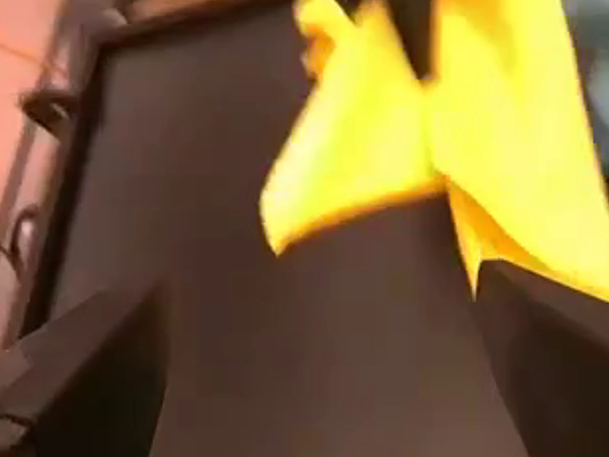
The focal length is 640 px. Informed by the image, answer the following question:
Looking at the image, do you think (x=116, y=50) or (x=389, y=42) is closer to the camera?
(x=389, y=42)

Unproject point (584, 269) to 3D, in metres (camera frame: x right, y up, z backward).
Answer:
(0.111, -0.016, -0.264)

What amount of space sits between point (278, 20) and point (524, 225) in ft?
1.310

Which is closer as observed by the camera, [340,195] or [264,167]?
[340,195]

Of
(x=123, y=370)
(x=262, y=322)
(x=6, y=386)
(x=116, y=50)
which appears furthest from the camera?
(x=116, y=50)

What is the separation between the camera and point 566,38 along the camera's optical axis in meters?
0.269

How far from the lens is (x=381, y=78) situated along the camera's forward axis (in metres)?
0.263

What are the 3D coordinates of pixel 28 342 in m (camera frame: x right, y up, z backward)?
(-0.033, -0.013, -0.074)

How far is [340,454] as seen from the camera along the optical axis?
0.418m

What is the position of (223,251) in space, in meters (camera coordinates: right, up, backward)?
(-0.066, -0.018, -0.517)

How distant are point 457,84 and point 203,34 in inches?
16.25

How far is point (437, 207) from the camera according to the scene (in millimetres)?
457

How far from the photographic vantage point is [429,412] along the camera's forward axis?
1.332ft

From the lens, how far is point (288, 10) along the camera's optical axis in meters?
0.594

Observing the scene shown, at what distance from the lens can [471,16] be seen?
275mm

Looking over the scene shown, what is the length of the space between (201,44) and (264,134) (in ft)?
0.477

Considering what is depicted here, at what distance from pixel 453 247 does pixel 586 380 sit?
14.49 inches

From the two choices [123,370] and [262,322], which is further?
[262,322]

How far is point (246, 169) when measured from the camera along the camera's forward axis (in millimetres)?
539

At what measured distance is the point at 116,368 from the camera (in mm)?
82

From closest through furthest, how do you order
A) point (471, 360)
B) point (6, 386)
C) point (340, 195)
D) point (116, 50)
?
1. point (6, 386)
2. point (340, 195)
3. point (471, 360)
4. point (116, 50)

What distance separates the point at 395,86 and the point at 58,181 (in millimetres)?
438

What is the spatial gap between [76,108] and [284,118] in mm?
233
